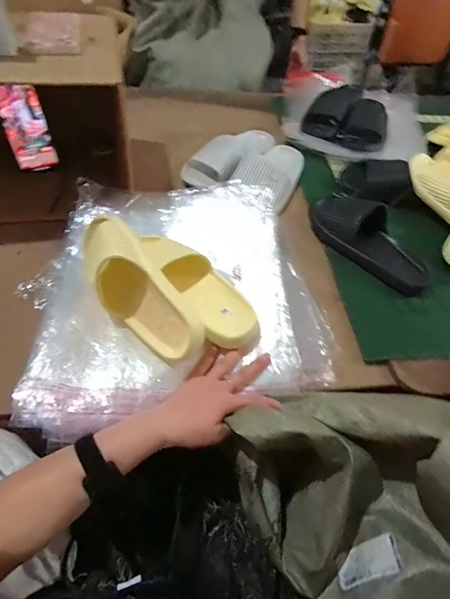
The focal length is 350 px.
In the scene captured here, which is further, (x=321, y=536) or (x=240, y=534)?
(x=240, y=534)

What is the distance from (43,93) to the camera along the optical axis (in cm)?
63.6

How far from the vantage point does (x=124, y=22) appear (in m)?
1.05

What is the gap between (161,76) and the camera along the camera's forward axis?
1.10 m

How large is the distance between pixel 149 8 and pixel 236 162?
65.3cm

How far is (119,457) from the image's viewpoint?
1.242 feet

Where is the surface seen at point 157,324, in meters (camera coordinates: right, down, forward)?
(-0.092, 0.033, 0.474)

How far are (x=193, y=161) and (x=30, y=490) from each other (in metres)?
0.66

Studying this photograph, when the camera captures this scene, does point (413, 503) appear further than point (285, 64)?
No

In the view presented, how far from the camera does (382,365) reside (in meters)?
0.53

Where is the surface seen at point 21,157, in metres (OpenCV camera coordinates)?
(-0.403, -0.281, 0.691)

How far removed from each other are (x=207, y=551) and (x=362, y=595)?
0.19 metres

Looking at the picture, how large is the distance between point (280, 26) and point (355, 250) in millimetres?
1393

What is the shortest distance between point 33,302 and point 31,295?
0.01m

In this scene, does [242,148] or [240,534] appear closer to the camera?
[240,534]

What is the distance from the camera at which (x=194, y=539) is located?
45.5 cm

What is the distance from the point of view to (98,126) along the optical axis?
711mm

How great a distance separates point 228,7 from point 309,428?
137.5cm

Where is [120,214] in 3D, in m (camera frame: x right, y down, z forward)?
(-0.182, -0.149, 0.609)

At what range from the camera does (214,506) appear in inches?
18.84

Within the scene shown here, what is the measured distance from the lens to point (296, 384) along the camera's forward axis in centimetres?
49.2

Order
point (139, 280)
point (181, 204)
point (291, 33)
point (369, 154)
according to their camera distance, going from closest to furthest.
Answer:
1. point (139, 280)
2. point (181, 204)
3. point (369, 154)
4. point (291, 33)

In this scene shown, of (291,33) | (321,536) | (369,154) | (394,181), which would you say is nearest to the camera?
(321,536)
